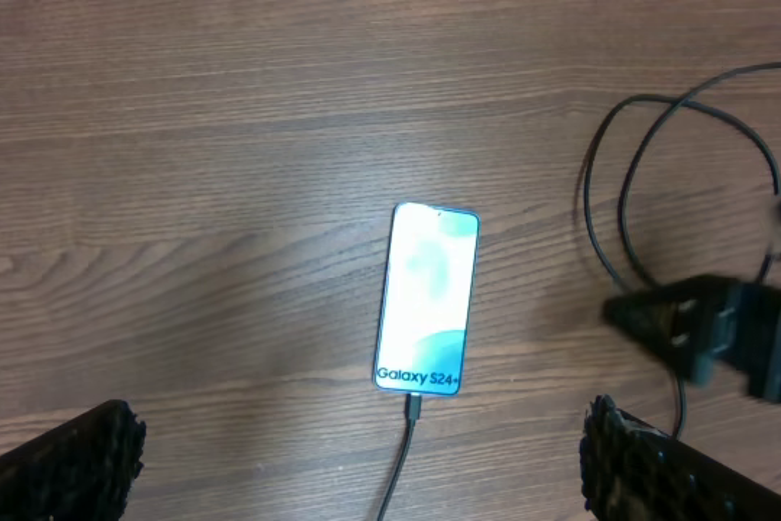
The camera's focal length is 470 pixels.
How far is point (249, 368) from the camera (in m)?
0.39
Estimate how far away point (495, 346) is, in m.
0.42
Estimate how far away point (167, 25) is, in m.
0.38
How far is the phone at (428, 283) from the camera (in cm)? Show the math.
Real size ≈ 15.7 cm
Endpoints: (415, 390), (438, 206)
Size in the image = √((438 − 415)² + (390 − 206)²) = 185 px
Depth = focal length × real size / size in the image = 470 × 15.7 / 185 = 39.9 cm
